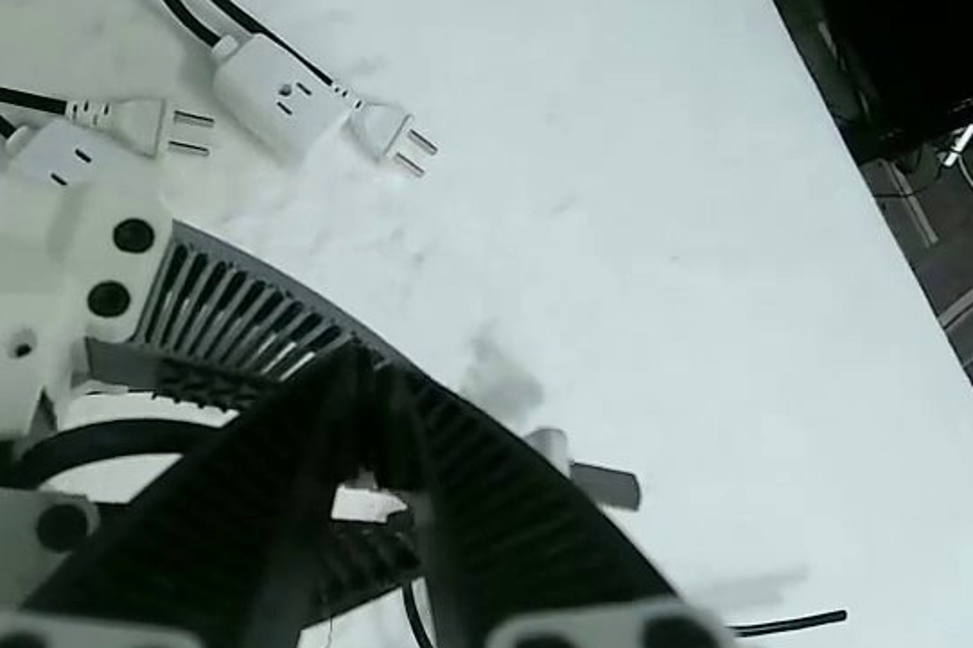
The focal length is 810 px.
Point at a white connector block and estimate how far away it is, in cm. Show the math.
Pixel: (264, 87)
Edge pixels: (216, 45), (322, 137)
Size in pixels = √((322 - 216)² + (137 - 45)²) = 140 px
True size ≈ 4.7 cm
Depth = focal length · true size / size in pixels = 810 · 4.7 / 140 = 27.2 cm
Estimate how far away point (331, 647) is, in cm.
27.8
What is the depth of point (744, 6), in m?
0.356
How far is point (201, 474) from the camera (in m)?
0.098
